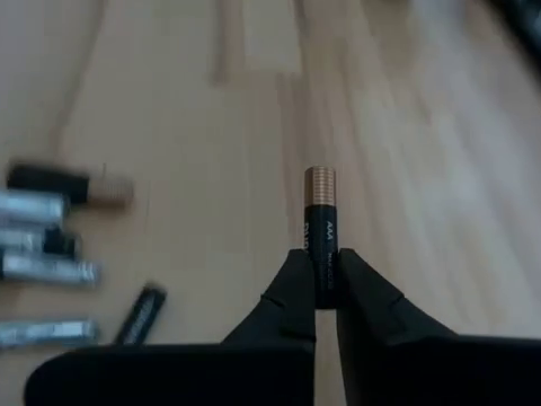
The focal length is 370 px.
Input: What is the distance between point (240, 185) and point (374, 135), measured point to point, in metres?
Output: 0.103 metres
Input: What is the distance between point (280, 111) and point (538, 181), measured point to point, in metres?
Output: 0.196 metres
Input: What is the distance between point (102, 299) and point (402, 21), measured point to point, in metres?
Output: 0.339 metres
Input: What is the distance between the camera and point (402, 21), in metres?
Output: 0.336 metres
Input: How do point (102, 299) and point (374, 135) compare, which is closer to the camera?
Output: point (102, 299)
